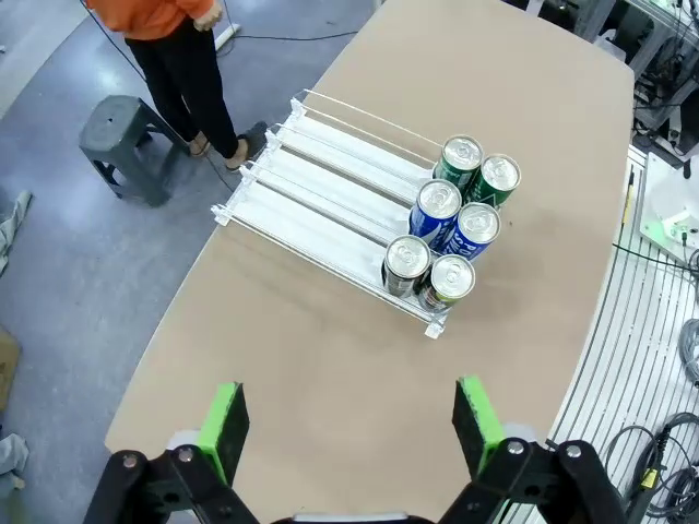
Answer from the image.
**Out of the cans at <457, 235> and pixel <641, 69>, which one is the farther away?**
pixel <641, 69>

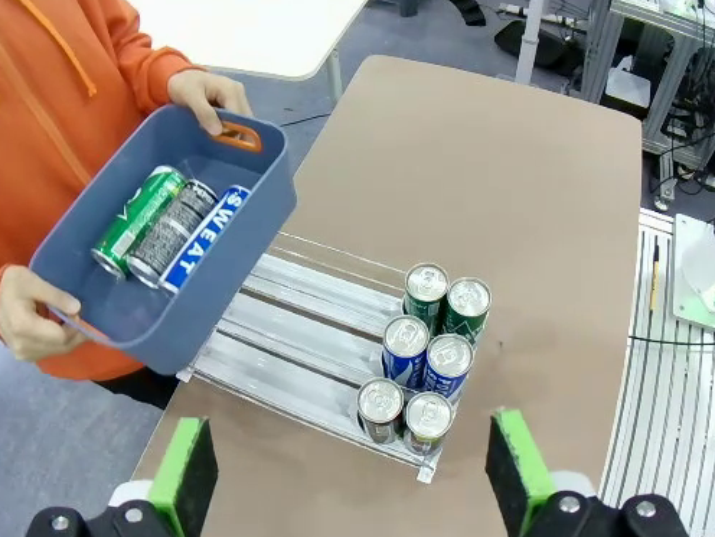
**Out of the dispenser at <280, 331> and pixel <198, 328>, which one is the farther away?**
dispenser at <280, 331>

